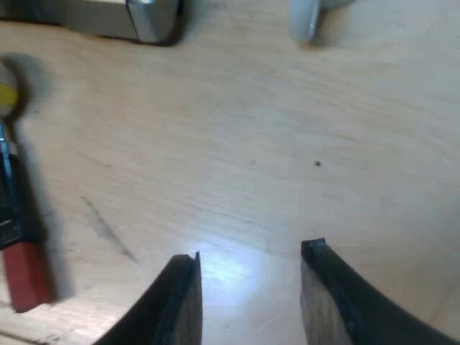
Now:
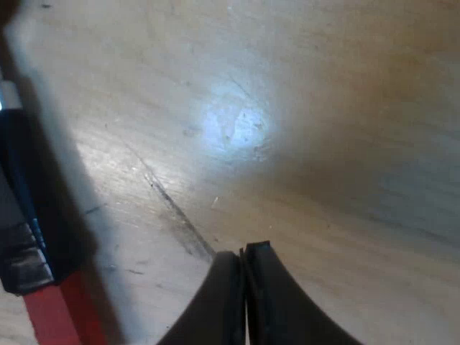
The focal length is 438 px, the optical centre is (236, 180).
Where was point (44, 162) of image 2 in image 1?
[25, 188]
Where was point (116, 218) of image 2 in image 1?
[60, 217]
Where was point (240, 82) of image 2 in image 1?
[129, 140]
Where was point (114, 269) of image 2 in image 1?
[56, 250]
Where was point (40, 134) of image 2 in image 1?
[25, 174]
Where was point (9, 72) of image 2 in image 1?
[14, 144]
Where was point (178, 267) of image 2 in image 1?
[93, 244]
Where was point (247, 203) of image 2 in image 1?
[132, 201]
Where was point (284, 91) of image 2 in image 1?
[150, 143]
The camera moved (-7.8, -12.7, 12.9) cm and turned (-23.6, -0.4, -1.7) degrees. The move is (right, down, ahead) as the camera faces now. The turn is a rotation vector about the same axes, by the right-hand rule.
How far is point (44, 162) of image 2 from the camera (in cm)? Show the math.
In image 1: (25, 188)
Lens distortion: small
With the camera's turn undone = (25, 188) rotated by (23.6, 0.4, 1.7) degrees = (14, -9)
Parallax in y = -9 - 162 = -171 px
Pixels from centre = -9 - 180 = -189 px
Depth = (focal length * move down - pixels from centre * move ahead) / parallax = (438 * (-12.7) - (-189) * 12.9) / (-171) = (-5562.6 - (-2438.1)) / (-171) = -3124.5 / (-171) = 18.3 cm
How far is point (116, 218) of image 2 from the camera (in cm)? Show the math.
In image 1: (60, 217)
Lens distortion: small
With the camera's turn undone = (60, 217) rotated by (23.6, 0.4, 1.7) degrees = (56, 26)
Parallax in y = 26 - 218 = -192 px
Pixels from centre = 26 - 180 = -154 px
Depth = (focal length * move down - pixels from centre * move ahead) / parallax = (438 * (-12.7) - (-154) * 12.9) / (-192) = (-5562.6 - (-1986.6)) / (-192) = -3576 / (-192) = 18.6 cm
